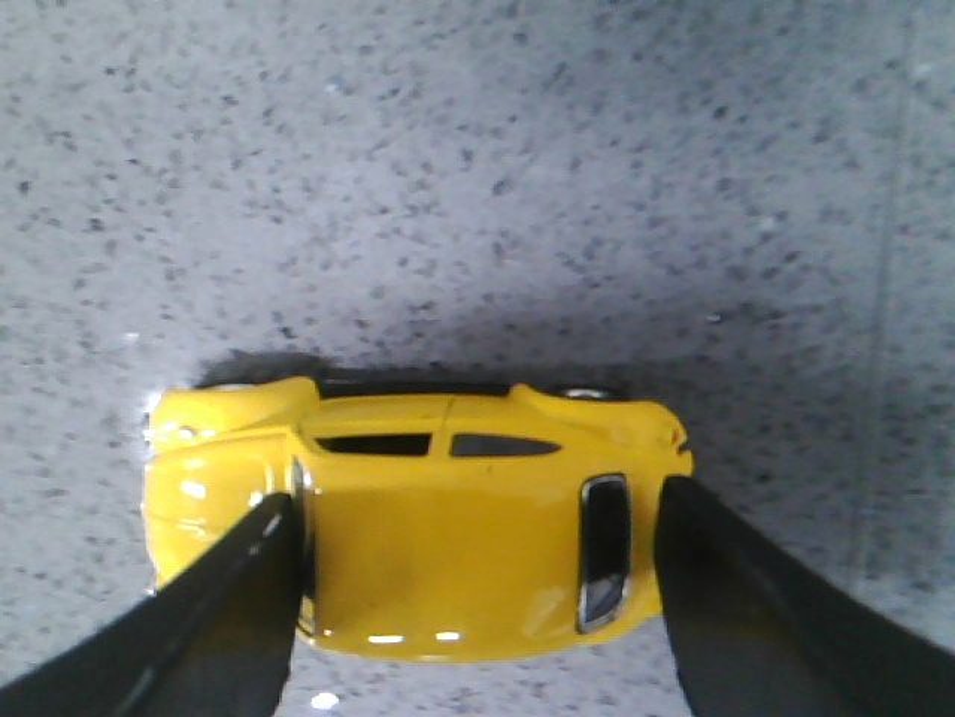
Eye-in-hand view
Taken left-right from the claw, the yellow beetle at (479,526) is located 2 mm left.
